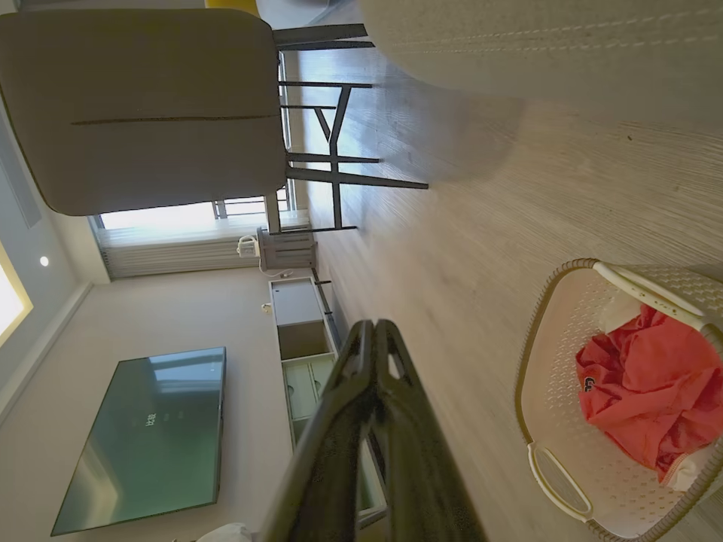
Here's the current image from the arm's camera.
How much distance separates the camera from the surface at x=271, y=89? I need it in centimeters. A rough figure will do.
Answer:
Roughly 88 centimeters.
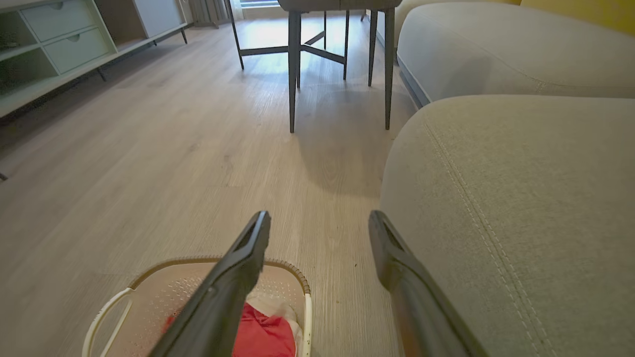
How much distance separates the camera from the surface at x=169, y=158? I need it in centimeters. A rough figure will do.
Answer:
Roughly 91 centimeters.
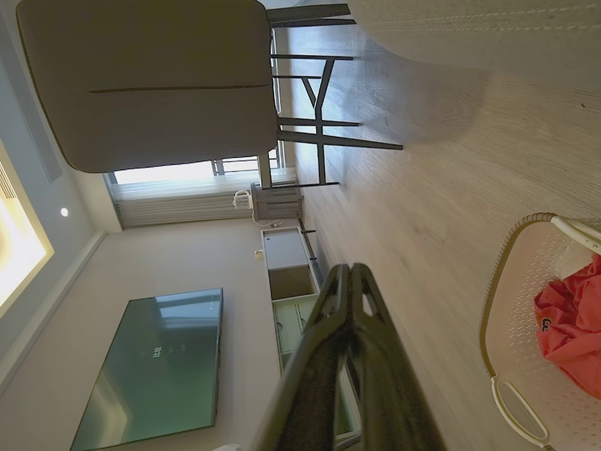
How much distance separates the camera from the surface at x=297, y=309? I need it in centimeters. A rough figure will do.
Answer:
Roughly 213 centimeters.
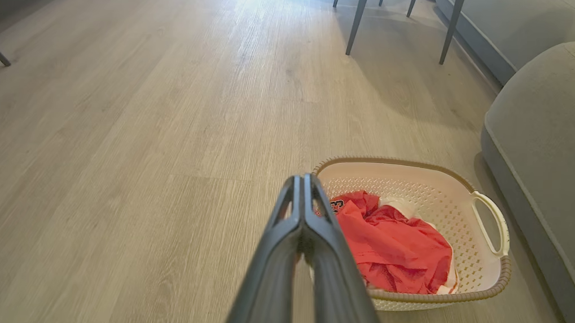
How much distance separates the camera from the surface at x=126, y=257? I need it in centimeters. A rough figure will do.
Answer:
Roughly 51 centimeters.
